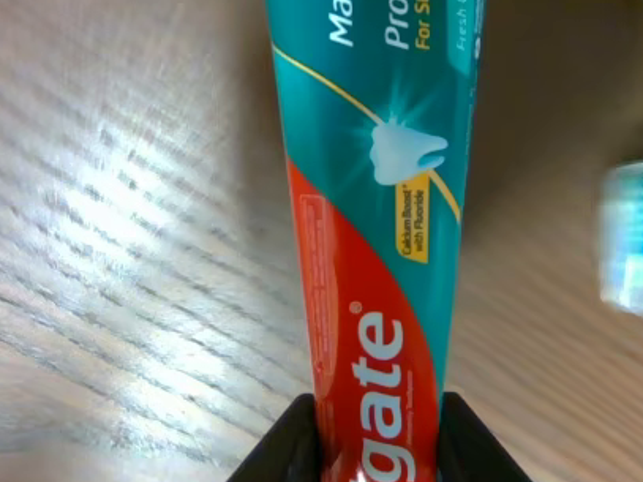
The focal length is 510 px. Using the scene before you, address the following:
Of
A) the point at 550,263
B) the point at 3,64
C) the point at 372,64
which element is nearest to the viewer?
the point at 372,64

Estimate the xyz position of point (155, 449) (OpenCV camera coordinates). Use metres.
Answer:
(-0.044, 0.056, 0.141)

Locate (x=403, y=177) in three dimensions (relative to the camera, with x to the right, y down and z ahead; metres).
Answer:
(0.010, -0.007, 0.060)

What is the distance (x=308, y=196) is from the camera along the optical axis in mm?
65

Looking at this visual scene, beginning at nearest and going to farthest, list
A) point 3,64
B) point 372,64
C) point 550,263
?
1. point 372,64
2. point 3,64
3. point 550,263

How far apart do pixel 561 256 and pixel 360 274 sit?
82 mm

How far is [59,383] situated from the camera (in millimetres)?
131

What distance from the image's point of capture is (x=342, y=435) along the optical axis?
2.85 inches

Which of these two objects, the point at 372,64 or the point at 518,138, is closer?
the point at 372,64

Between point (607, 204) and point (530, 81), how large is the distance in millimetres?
36

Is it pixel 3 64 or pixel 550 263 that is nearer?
pixel 3 64

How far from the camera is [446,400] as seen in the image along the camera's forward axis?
0.085m

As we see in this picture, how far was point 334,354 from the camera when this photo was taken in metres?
0.069

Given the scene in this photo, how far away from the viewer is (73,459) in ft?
0.461

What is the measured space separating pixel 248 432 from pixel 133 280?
53 mm

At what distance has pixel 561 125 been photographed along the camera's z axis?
11.1cm

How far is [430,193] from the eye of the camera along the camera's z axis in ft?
0.200

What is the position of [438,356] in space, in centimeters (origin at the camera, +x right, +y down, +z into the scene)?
(1.6, 1.6, 6.9)

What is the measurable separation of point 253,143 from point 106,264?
43mm

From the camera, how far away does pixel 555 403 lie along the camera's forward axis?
0.472ft

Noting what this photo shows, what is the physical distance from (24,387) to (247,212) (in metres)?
0.071

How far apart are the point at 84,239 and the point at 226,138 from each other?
3.9cm

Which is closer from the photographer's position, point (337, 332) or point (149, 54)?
point (337, 332)
